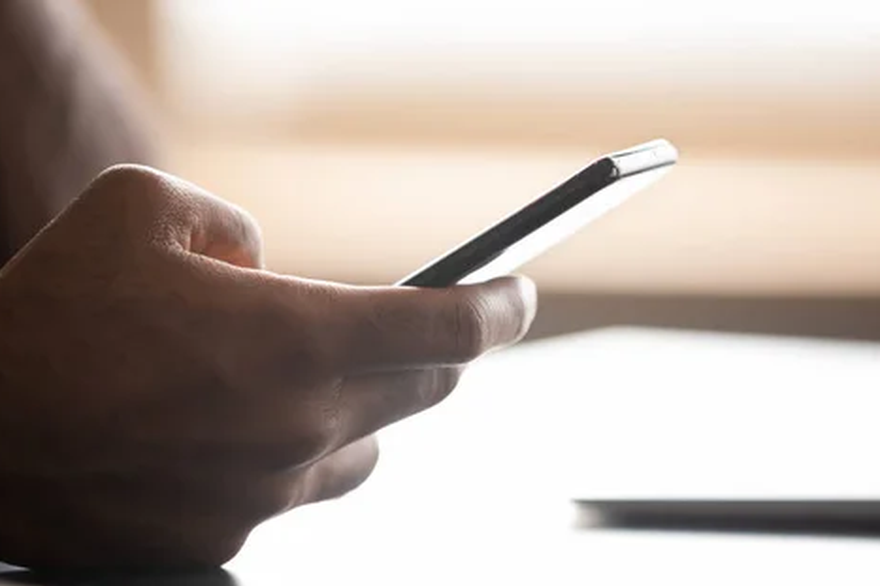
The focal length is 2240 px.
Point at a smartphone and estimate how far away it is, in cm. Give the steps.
Position in the image: (549, 217)
Opposite edges: (398, 283), (673, 147)
Span in pixels = sqrt((673 - 398)**2 + (283 - 147)**2) = 307 px
True span ~ 8.5 cm
Distance from the camera = focal length * true span / span in pixels = 2240 * 8.5 / 307 = 62.0 cm
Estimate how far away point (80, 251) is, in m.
0.610
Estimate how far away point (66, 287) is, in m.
0.605
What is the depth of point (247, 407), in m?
0.604
